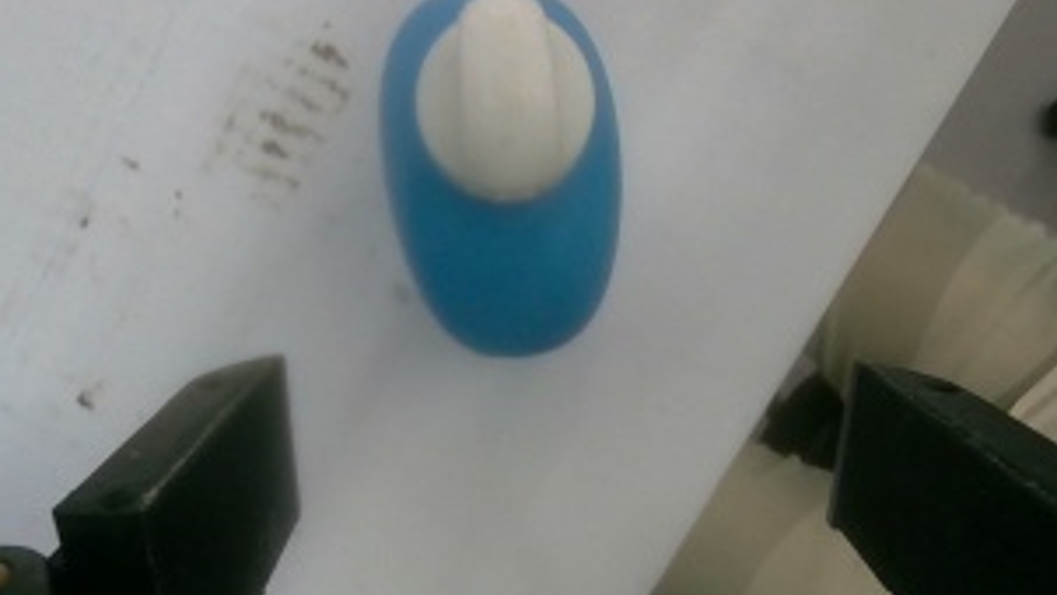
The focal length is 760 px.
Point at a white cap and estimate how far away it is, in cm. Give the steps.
Position in the image: (502, 78)
Edges: (441, 163), (570, 35)
Apparent span = √((570 - 441)² + (163 - 35)²) = 182 px
Actual span ≈ 3.2 cm
Depth = focal length × actual span / apparent span = 760 × 3.2 / 182 = 13.4 cm
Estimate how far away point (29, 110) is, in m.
0.32
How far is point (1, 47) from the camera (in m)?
0.31
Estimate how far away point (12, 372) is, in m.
0.32
